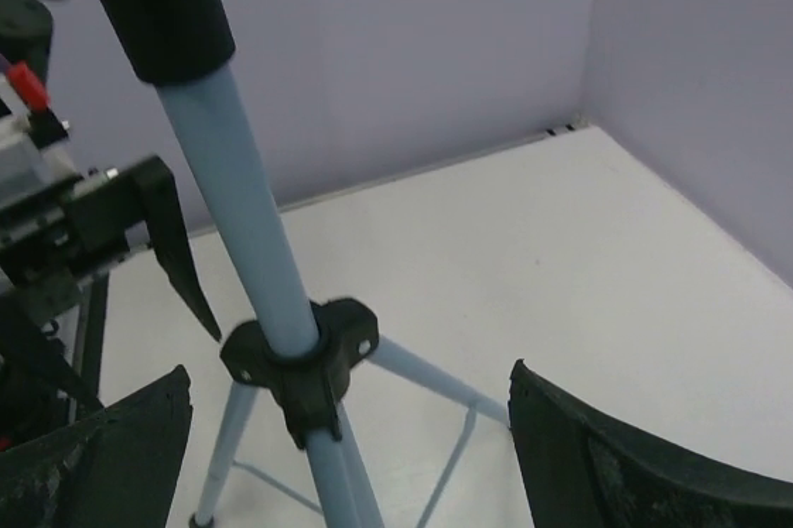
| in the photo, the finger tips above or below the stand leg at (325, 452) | Above |
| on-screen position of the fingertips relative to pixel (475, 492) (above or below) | Above |
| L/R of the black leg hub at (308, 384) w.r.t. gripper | Left |
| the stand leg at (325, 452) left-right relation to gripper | Left |
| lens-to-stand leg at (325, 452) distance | 21.1 centimetres |
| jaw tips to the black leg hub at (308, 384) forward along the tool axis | 3.2 centimetres |
